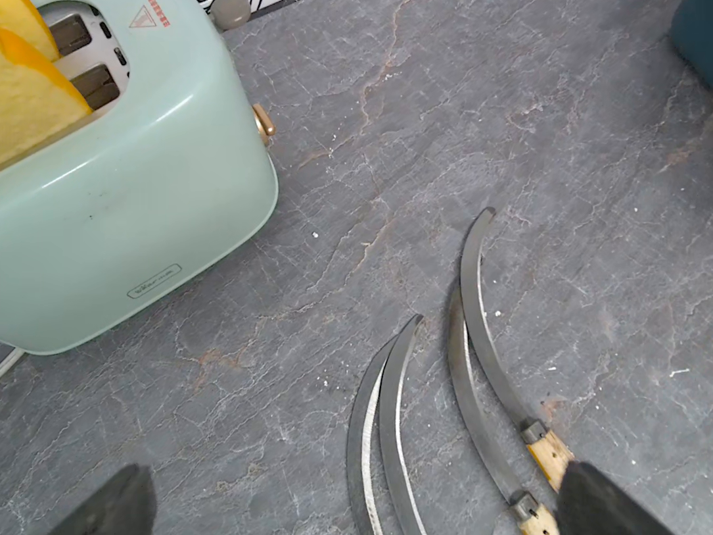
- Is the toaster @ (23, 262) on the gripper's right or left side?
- Left
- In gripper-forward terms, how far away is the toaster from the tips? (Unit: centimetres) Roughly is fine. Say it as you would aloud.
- Fourteen centimetres
